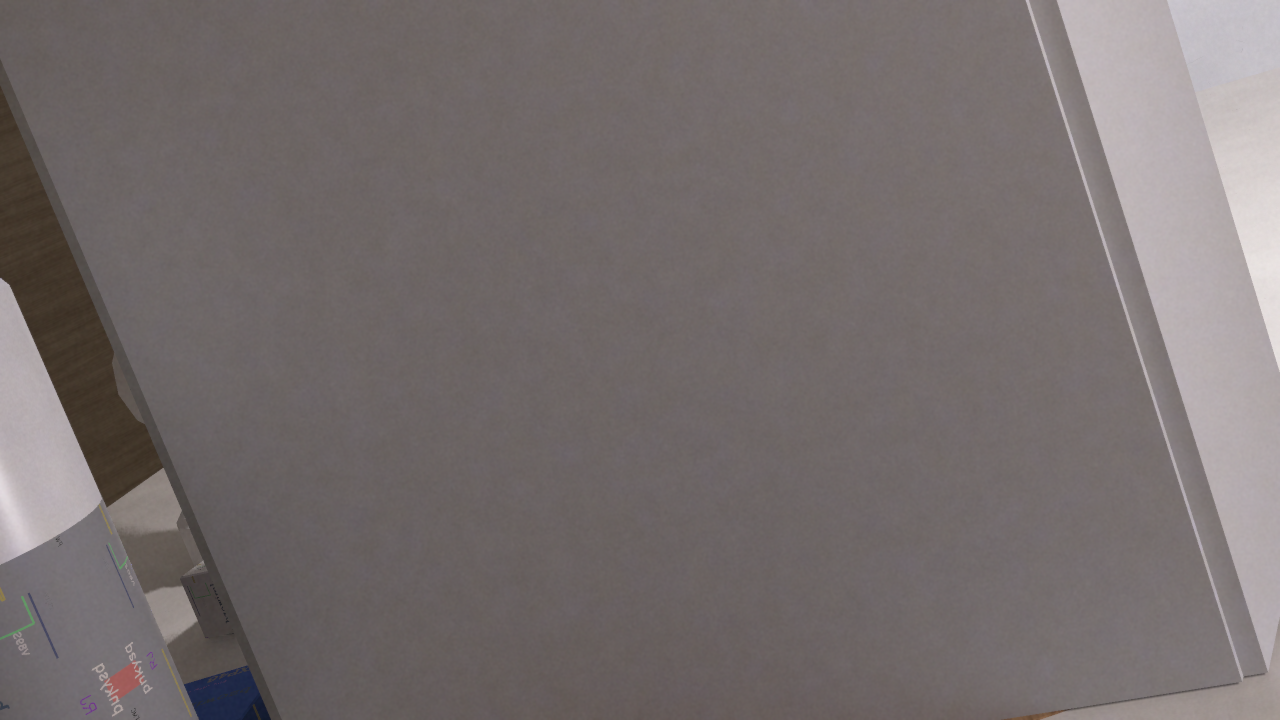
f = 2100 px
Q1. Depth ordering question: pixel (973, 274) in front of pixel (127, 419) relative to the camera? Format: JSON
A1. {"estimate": true}

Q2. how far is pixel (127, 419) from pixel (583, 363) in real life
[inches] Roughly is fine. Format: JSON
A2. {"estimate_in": 141}

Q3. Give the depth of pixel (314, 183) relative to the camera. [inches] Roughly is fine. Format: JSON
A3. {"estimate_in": 27}

